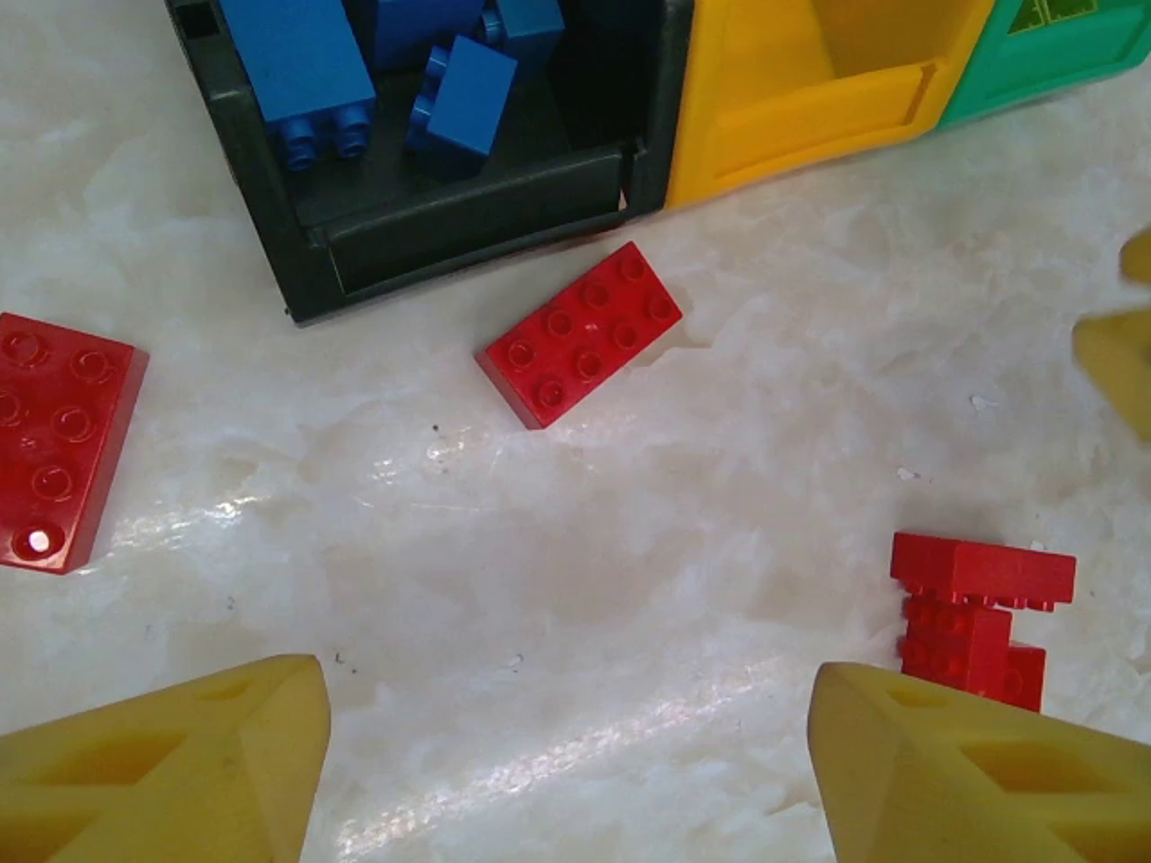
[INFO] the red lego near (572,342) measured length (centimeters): 6.6
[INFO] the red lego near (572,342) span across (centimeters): 3.1
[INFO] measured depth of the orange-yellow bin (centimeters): 23.0
